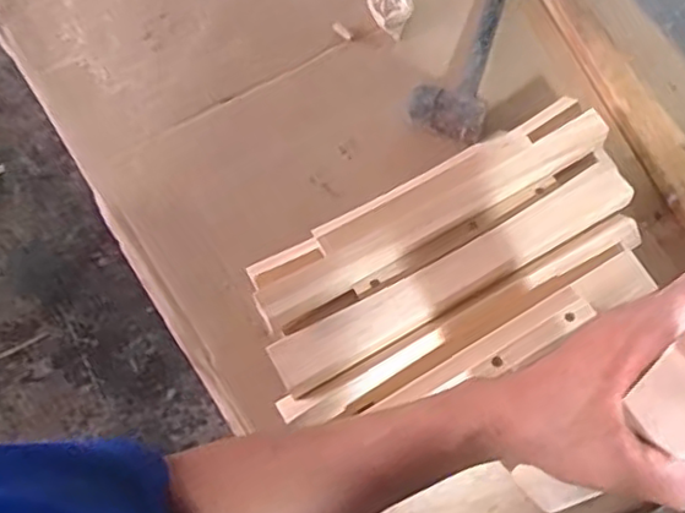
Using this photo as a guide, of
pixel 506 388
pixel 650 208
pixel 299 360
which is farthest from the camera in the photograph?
pixel 650 208

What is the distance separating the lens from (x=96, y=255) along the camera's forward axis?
5.325 ft

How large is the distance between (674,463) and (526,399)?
0.08 m

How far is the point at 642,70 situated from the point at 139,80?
0.55 m

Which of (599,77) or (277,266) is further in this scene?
(599,77)

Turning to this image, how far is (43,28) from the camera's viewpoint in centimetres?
87.3

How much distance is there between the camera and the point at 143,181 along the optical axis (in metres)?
0.80

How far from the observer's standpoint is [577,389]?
0.37 meters

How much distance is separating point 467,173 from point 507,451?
0.36m

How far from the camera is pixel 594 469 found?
0.35m

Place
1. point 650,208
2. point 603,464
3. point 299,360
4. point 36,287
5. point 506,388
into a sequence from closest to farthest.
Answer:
point 603,464 < point 506,388 < point 299,360 < point 650,208 < point 36,287

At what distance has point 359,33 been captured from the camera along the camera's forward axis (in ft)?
2.81

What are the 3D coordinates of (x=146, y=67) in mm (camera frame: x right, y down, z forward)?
(-205, -202, 854)

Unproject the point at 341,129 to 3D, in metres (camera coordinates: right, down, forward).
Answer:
(0.002, -0.132, 0.791)

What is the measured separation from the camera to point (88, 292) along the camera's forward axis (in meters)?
1.61

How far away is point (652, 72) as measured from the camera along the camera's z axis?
2.666 ft

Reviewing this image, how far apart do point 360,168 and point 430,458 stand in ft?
1.37

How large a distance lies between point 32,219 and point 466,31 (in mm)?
1190

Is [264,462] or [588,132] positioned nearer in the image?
[264,462]

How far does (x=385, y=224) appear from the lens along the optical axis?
0.69m

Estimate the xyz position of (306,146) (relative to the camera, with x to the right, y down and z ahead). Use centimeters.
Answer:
(-3.3, -11.3, 79.4)

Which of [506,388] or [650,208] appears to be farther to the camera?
[650,208]

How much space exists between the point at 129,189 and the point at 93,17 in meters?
0.21
